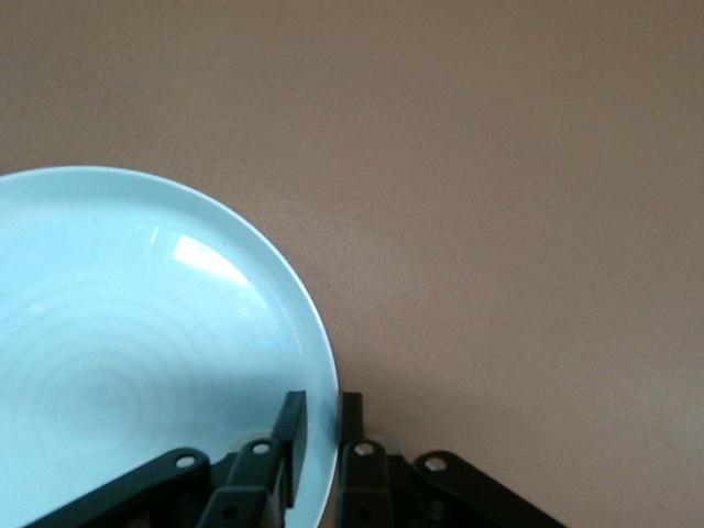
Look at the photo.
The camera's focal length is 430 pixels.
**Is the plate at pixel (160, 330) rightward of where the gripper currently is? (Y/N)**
N

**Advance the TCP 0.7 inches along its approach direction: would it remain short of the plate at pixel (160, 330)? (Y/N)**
N

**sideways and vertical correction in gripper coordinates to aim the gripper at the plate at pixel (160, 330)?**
left: 2.6 inches, then up: 1.3 inches

